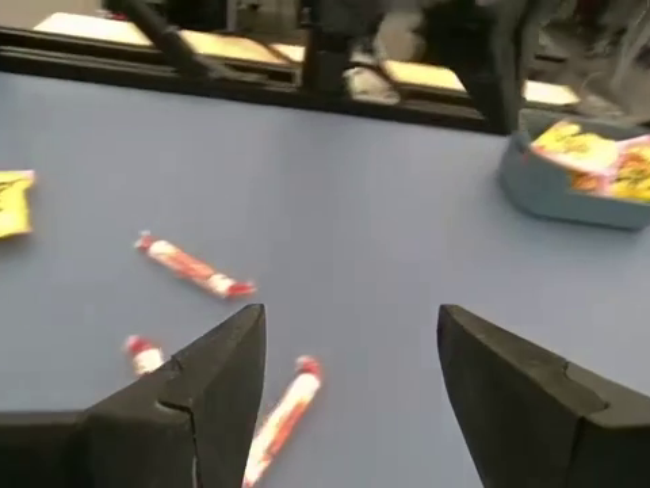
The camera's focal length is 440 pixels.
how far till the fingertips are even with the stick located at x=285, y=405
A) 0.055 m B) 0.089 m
B) 0.089 m

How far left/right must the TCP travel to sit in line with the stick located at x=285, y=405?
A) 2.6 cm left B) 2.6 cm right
A) 2.6 cm left

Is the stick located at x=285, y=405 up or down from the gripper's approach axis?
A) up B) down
B) down

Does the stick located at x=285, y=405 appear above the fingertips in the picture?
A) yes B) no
B) no

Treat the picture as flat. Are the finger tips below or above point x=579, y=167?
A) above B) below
B) below

